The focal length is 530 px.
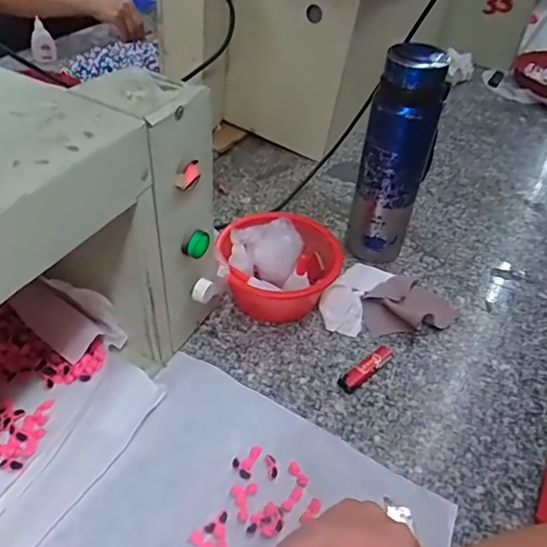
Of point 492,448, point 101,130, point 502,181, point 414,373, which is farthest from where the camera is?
point 502,181

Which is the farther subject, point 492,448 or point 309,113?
point 309,113

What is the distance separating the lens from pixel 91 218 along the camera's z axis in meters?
0.373

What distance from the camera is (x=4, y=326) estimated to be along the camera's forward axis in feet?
1.883

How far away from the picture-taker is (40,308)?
55.6 cm

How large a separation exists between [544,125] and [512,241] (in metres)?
0.391

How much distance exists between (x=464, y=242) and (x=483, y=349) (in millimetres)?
206

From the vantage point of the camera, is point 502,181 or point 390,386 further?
point 502,181

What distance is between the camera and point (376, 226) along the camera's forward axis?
2.269 feet

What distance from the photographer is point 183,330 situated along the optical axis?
1.987 feet

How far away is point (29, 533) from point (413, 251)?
57.0cm

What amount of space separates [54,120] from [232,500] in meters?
0.352

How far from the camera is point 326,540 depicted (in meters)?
0.229

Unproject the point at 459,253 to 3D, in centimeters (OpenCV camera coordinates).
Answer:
(26.7, -2.9, 76.0)

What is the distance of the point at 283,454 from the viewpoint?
1.692 ft

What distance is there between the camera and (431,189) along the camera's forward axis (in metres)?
0.871

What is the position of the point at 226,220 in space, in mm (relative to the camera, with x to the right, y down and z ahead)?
(-69, -77, 782)

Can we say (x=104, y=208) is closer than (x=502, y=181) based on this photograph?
Yes

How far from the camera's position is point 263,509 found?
1.566ft

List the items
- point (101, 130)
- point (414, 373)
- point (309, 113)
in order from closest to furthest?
point (101, 130)
point (414, 373)
point (309, 113)

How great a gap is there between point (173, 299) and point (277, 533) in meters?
0.249

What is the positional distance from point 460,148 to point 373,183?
406mm

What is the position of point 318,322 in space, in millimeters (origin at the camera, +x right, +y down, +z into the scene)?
(55, 59, 644)
